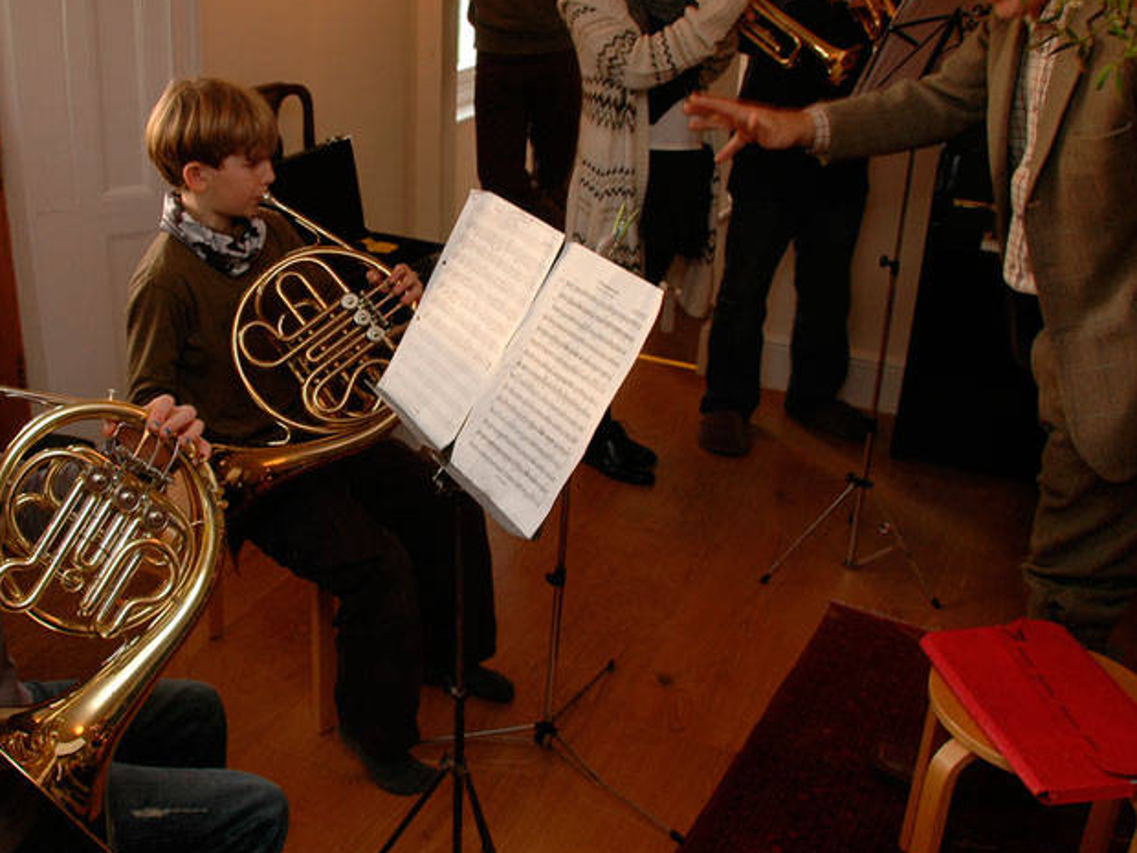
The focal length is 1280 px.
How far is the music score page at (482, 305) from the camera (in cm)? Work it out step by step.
Opposite edges: (529, 214), (415, 442)
Real size: about 32.1 cm
Size in the image = sqrt((529 - 415)^2 + (442 - 214)^2) = 255 px
Depth = focal length * real size / size in the image = 1280 * 32.1 / 255 = 161.1 cm
